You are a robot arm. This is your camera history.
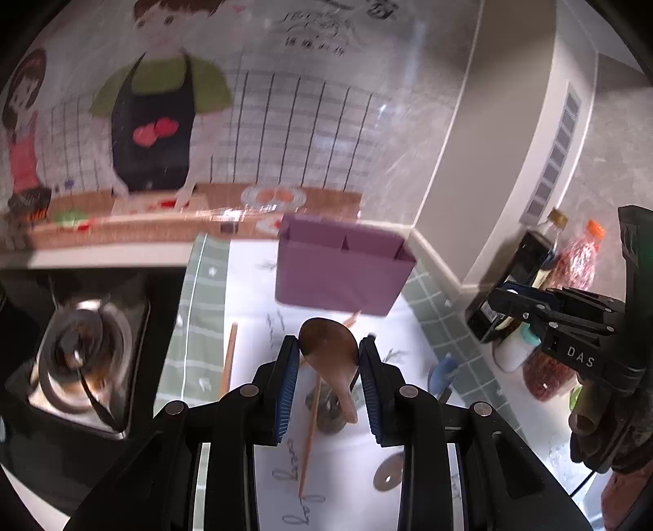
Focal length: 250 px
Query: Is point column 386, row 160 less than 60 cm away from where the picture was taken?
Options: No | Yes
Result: Yes
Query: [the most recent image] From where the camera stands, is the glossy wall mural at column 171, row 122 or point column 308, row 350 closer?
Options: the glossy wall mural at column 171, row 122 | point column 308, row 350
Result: point column 308, row 350
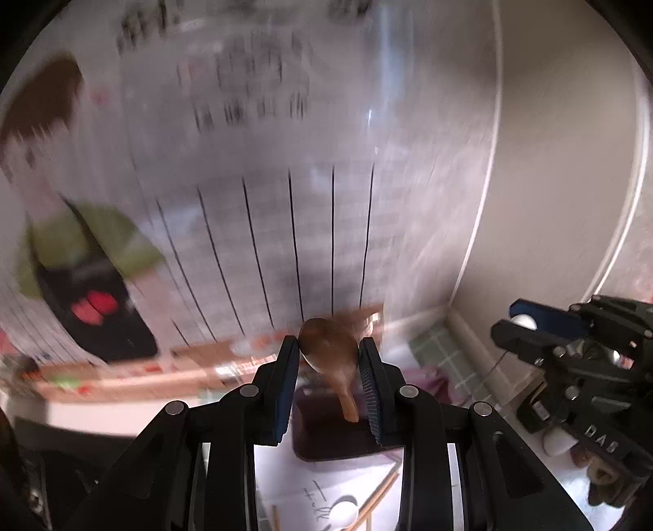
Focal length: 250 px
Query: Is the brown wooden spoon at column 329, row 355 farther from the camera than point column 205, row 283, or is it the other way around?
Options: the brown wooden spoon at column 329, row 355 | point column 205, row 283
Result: point column 205, row 283
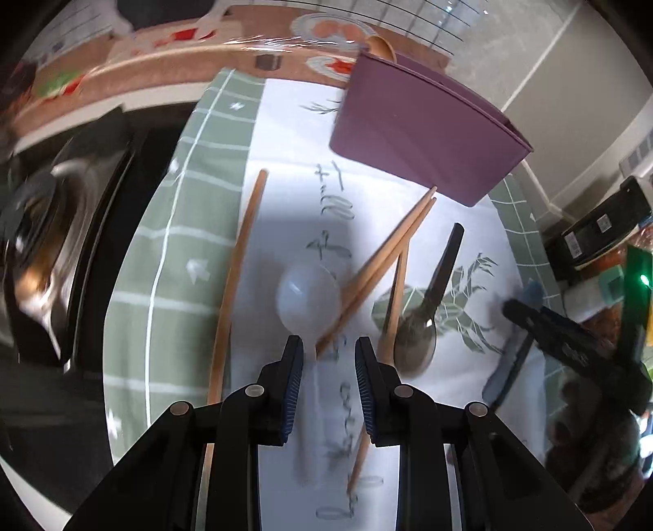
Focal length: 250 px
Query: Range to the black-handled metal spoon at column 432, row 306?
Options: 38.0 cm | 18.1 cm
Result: 18.1 cm
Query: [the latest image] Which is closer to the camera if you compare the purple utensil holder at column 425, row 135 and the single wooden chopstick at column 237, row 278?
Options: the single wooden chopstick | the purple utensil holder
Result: the single wooden chopstick
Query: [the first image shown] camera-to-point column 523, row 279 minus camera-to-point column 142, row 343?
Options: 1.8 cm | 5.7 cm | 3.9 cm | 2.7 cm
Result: 5.7 cm
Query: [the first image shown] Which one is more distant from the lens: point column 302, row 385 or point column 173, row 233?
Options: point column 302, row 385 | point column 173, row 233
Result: point column 173, row 233
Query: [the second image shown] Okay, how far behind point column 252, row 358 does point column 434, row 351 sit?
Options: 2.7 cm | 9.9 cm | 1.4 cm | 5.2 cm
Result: 5.2 cm
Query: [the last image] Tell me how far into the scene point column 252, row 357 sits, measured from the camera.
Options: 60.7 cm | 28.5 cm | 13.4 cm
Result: 13.4 cm
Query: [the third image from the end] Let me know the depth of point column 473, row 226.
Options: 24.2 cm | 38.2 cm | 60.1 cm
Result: 38.2 cm
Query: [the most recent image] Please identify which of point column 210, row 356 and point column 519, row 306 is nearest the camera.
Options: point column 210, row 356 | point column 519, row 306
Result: point column 210, row 356
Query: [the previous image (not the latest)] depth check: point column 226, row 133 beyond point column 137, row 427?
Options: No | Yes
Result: No
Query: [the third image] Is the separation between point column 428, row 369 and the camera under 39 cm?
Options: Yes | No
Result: Yes
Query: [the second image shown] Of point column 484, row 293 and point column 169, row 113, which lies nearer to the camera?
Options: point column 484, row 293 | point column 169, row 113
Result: point column 169, row 113
